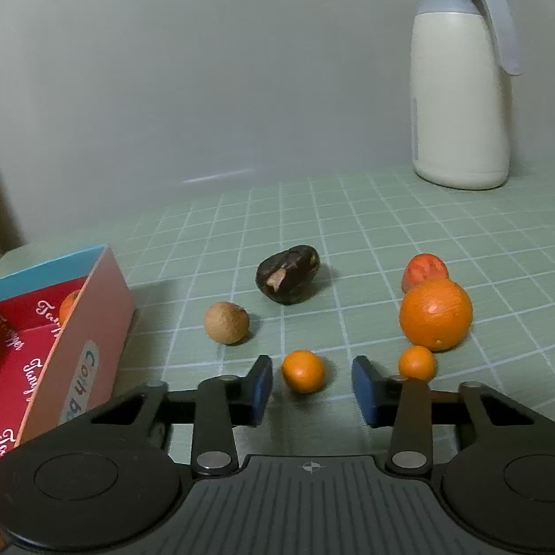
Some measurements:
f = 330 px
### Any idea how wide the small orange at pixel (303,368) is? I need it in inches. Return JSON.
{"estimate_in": 0.8}

